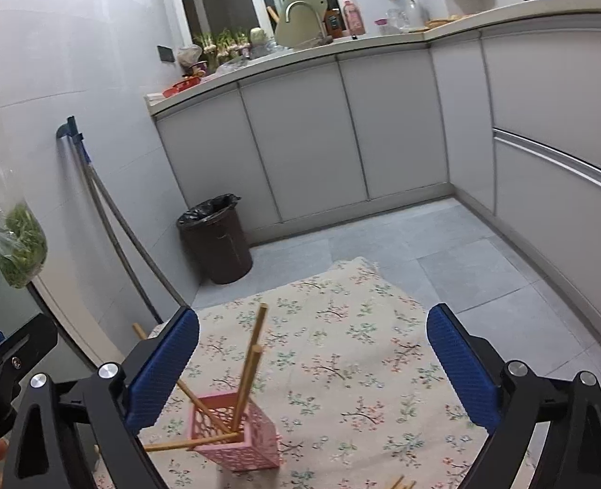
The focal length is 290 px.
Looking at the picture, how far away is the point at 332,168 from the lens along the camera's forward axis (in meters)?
1.185

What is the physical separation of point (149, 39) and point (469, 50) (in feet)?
4.631

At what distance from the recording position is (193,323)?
4.18 inches

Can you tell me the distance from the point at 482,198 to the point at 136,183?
1.282 meters

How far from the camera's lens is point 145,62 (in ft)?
3.240

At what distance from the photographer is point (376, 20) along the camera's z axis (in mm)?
1247

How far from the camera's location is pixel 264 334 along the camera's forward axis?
1.609 ft

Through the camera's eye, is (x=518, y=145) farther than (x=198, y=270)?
No

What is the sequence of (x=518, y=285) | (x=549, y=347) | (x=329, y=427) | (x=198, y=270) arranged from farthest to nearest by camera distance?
(x=198, y=270), (x=518, y=285), (x=549, y=347), (x=329, y=427)

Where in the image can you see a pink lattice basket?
(239,436)

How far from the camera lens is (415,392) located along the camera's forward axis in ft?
1.056

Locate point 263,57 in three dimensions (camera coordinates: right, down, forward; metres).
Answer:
(-0.225, -1.074, 1.409)

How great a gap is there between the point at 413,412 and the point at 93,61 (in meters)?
1.232

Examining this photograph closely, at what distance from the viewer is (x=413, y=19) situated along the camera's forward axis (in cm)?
114.0

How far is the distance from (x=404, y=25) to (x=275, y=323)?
155.7 cm

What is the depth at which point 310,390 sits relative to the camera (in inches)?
14.78

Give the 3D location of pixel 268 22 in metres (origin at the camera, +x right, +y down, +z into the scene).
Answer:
(-0.217, -1.343, 1.379)

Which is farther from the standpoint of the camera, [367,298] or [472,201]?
[472,201]
